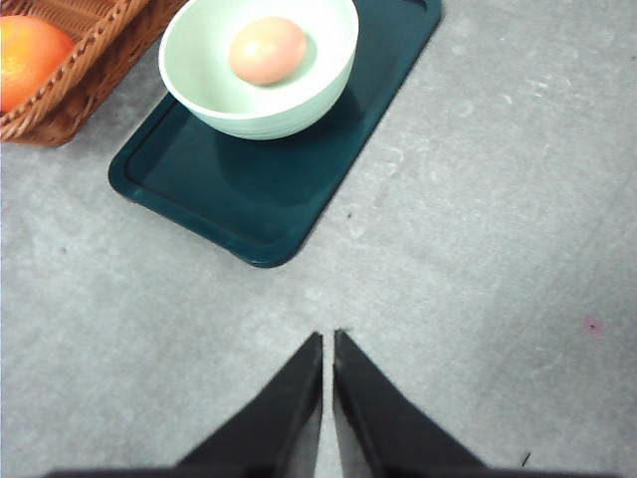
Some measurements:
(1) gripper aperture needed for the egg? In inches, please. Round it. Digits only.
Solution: 2
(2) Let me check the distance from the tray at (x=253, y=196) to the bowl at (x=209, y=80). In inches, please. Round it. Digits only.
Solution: 4
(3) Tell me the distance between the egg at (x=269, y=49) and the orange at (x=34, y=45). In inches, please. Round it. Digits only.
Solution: 7
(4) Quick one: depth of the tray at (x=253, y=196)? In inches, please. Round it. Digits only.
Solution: 12
